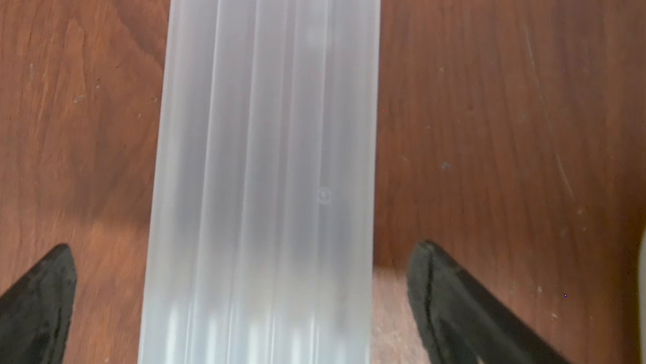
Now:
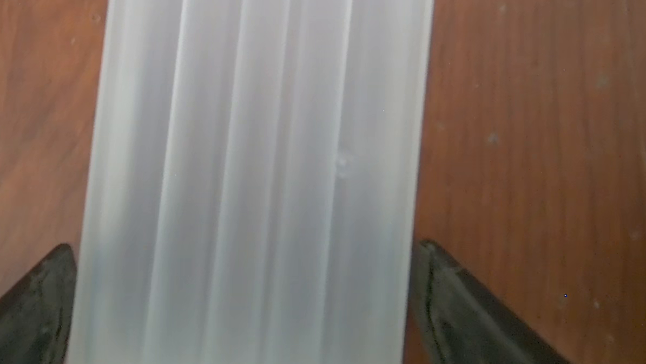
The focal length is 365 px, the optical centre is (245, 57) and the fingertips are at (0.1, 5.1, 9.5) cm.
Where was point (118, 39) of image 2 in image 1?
[169, 112]
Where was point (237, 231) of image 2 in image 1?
[257, 246]
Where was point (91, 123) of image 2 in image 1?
[152, 172]
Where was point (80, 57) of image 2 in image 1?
[145, 126]
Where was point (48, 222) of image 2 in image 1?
[128, 248]
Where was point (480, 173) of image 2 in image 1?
[438, 192]
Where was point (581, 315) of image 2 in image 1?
[529, 298]
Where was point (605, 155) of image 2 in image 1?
[532, 172]
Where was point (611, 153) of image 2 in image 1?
[536, 170]
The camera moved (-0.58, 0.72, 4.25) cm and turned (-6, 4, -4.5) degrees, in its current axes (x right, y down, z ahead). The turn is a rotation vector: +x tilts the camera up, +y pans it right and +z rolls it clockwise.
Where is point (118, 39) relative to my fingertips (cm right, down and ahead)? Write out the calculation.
Same point in image 1: (169, 112)
Lens distortion: small, but non-square pixels can throw off triangulation
Depth ≈ 10.2 cm
Right of the camera = (x − centre x) × depth / focal length = (118 − 245) × 10.2 / 365 = -3.5 cm
Down from the camera = (y − centre y) × depth / focal length = (39 − 57) × 10.2 / 365 = -0.5 cm
From the fingertips = (right, down, depth) − fingertips = (-3.5, -0.5, 10.2) − (0.1, 5.1, 9.5) = (-3.6, -5.6, 0.7) cm
If I closed now, would that point be between the fingertips? no
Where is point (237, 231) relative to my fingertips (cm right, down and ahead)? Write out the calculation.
Same point in image 1: (257, 246)
Lens distortion: small, but non-square pixels can throw off triangulation
Depth ≈ 9.7 cm
Right of the camera ≈ -0.2 cm
Down from the camera ≈ 4.3 cm
From the fingertips = (right, down, depth) − fingertips = (-0.2, 4.3, 9.7) − (0.1, 5.1, 9.5) = (-0.3, -0.8, 0.2) cm
If I closed now, would that point be between the fingertips? maybe
